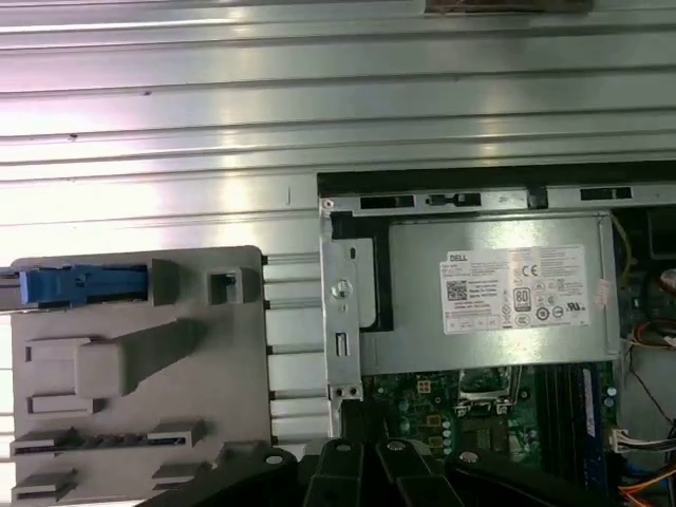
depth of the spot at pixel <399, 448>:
11 cm.
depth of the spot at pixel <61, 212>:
37 cm.
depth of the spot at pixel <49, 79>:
38 cm.
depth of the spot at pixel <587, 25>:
39 cm.
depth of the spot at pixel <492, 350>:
22 cm.
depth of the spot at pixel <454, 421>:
35 cm.
